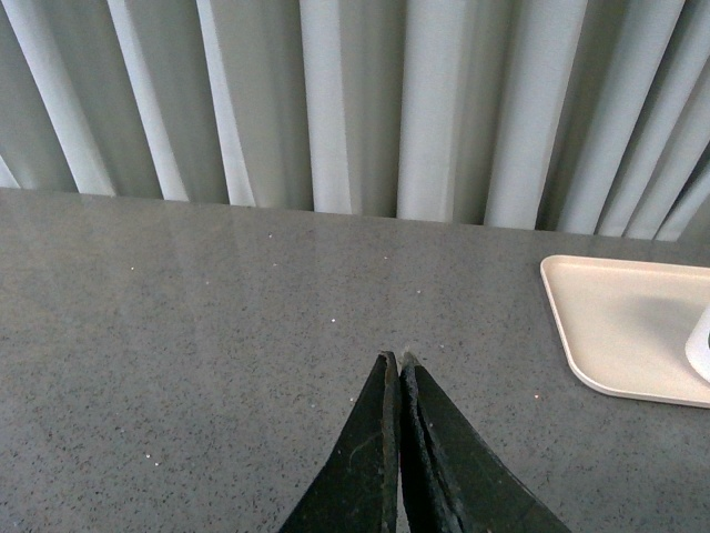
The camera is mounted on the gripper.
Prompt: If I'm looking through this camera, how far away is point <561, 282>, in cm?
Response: Close to 52.5 cm.

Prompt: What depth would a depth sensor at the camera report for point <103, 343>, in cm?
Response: Its depth is about 43.2 cm.

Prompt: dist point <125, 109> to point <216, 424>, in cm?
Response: Around 53.6 cm, point to point.

